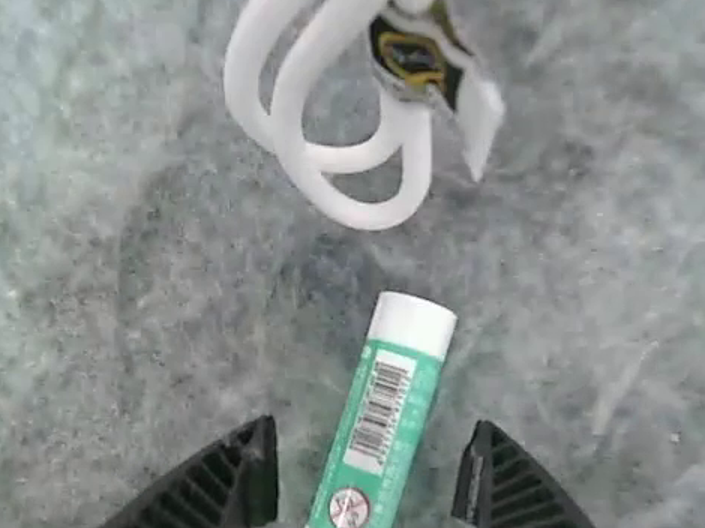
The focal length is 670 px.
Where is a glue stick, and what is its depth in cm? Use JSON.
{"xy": [369, 407], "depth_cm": 15.5}
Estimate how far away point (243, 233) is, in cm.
17.3
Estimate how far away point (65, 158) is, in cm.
17.3
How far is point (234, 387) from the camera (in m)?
0.169
